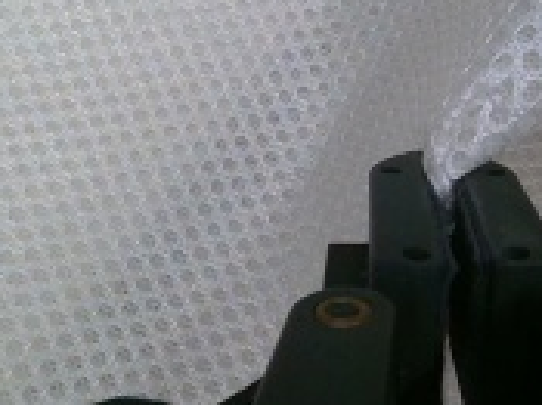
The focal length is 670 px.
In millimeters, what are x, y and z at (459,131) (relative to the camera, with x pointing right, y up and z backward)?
(28, 11, -96)

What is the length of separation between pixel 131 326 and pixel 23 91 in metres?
0.06

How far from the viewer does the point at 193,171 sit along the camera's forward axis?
0.15m

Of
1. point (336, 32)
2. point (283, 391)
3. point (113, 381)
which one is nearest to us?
point (283, 391)

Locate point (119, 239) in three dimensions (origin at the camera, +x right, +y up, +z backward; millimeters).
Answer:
(-30, -8, -144)

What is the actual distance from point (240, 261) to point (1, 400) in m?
0.05

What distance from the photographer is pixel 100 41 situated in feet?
0.50

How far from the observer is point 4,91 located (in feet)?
0.49

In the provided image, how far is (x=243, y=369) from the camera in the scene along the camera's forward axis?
0.429ft

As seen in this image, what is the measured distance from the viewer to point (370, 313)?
7.0cm

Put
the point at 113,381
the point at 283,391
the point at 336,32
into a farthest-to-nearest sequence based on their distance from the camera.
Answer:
the point at 336,32
the point at 113,381
the point at 283,391

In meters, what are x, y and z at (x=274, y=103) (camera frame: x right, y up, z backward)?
(0.001, 0.022, -0.149)

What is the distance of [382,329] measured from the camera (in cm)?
6.7

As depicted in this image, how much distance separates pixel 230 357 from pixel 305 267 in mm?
22

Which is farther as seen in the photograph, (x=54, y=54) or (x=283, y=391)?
(x=54, y=54)

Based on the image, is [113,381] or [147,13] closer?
[113,381]

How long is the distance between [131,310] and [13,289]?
23mm

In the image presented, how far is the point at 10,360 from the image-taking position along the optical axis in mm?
139

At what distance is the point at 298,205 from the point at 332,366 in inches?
3.03

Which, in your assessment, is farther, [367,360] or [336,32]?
[336,32]

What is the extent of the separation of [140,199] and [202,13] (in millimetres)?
44

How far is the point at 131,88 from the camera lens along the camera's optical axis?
0.494 ft

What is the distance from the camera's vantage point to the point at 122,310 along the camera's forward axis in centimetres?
14.1
